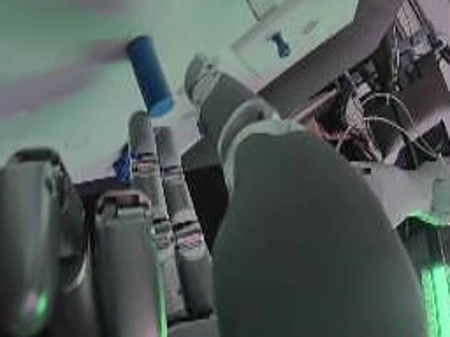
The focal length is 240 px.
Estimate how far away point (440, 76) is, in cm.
112.0
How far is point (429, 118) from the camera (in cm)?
119.7
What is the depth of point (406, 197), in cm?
36.7
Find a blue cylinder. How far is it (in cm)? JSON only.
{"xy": [150, 78], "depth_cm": 12.2}
